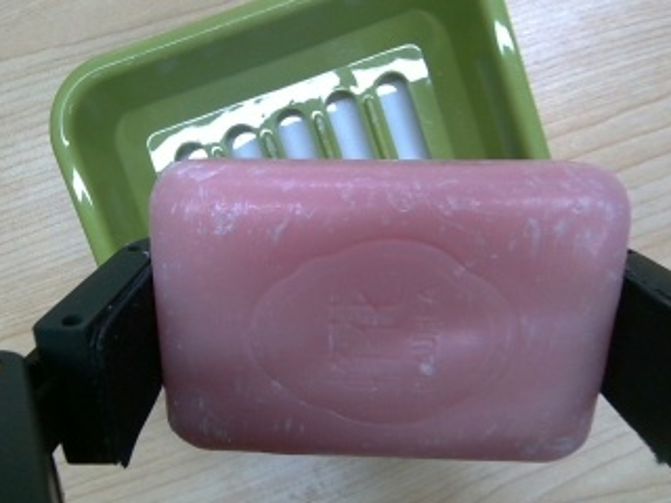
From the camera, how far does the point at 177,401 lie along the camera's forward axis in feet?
0.233

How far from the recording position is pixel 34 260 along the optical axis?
16.0cm

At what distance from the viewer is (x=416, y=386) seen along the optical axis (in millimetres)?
67

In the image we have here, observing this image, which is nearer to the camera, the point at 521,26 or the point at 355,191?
the point at 355,191

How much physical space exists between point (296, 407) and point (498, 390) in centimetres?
3.0

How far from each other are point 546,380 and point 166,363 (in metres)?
0.057

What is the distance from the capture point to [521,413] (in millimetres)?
69

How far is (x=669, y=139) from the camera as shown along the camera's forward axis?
160mm

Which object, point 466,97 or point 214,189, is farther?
point 466,97

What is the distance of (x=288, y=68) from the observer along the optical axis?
0.143 meters

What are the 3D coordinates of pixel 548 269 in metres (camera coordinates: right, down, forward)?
(0.029, 0.002, 0.062)

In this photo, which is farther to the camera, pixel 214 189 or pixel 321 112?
pixel 321 112

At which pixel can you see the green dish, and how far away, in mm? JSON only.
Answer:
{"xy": [89, 116], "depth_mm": 127}

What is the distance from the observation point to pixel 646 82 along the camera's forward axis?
0.158m

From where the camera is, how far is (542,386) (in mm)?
67

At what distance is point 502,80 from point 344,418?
0.324 ft

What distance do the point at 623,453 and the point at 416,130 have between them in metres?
0.143

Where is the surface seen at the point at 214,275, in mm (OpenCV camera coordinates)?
(-17, 3, 62)
